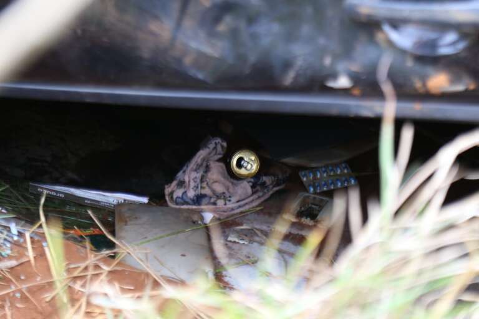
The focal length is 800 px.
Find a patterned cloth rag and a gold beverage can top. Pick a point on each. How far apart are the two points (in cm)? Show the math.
Patterned cloth rag: pixel (219, 185), depth: about 146.7 cm
Gold beverage can top: pixel (244, 164), depth: about 149.2 cm
Gap across the image: about 6.0 cm
Depth gap = 149.2 - 146.7 = 2.5 cm
Straight-line distance = sqrt(gap across the image^2 + depth gap^2) = sqrt(6.0^2 + 2.5^2) = 6.5 cm
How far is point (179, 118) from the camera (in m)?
1.480
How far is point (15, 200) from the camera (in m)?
1.463
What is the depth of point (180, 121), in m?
1.490
